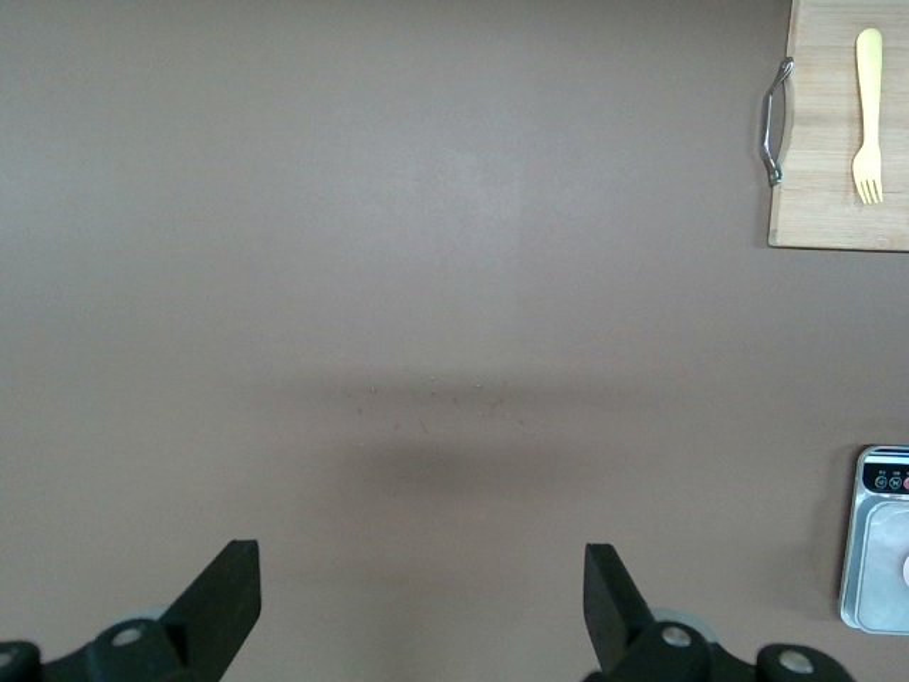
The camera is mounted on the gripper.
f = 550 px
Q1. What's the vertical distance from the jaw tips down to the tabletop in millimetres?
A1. 414 millimeters

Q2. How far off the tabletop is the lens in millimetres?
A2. 568 millimeters

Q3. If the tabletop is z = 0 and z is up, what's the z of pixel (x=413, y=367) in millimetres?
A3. 0 millimeters

